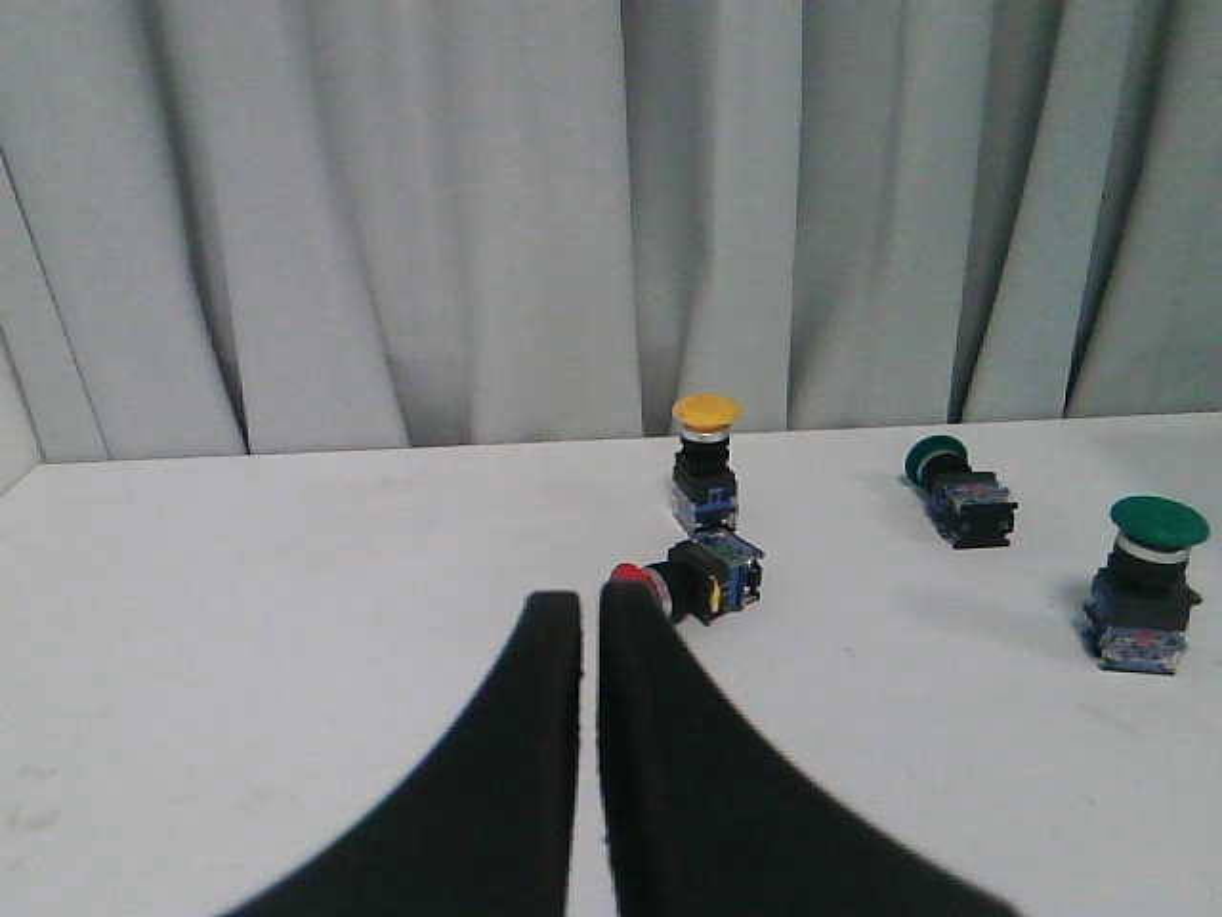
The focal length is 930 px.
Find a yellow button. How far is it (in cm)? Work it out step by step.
Pixel: (701, 411)
Edges: (673, 413), (739, 413)
Span in the image = 739 - 673 = 66 px
Actual span ≈ 3.8 cm
Distance = focal length * actual span / span in the image = 930 * 3.8 / 66 = 53.5 cm
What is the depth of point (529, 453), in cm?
66.4
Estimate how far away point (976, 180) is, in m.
0.609
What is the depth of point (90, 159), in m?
0.573
